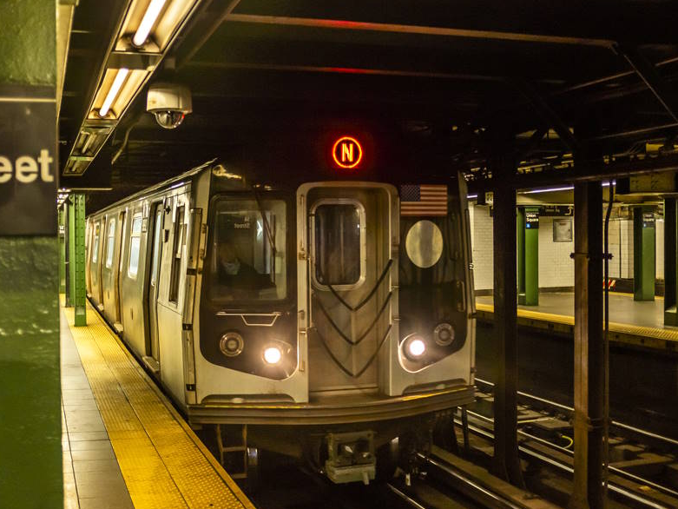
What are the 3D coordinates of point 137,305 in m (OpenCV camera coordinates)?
(-2.52, 0.64, 9.47)

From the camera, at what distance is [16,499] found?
7.98 feet

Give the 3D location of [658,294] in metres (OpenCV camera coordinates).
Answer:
(9.22, 1.14, 22.22)

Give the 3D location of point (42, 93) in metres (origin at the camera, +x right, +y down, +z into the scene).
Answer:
(-0.94, -0.51, 2.41)

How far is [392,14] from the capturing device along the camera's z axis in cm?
498

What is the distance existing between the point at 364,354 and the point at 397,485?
1625 mm

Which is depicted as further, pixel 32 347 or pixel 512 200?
pixel 512 200

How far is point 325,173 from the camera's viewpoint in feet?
20.7

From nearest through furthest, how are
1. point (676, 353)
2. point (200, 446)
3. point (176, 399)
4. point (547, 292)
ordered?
point (200, 446) < point (176, 399) < point (676, 353) < point (547, 292)

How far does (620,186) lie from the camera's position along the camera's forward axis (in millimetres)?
7284

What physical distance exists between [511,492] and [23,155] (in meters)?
5.51

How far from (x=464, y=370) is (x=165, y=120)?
3323 millimetres

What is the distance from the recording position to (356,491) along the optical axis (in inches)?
290

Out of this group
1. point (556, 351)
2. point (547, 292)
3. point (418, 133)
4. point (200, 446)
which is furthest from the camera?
point (547, 292)

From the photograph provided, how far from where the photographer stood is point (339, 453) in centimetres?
609

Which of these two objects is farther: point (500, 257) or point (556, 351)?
point (556, 351)

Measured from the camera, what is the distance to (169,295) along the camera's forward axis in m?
7.09

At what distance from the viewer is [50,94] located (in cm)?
242

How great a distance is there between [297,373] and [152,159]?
6.91 m

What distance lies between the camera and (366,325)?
6515 mm

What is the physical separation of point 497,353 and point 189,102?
3.70 meters

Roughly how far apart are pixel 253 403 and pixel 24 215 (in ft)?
12.8
